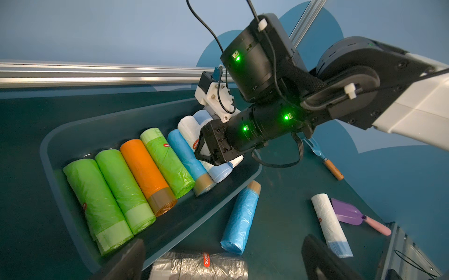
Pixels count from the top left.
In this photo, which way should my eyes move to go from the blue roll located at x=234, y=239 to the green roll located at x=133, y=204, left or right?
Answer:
Left
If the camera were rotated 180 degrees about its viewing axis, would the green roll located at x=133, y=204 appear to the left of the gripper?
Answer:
No
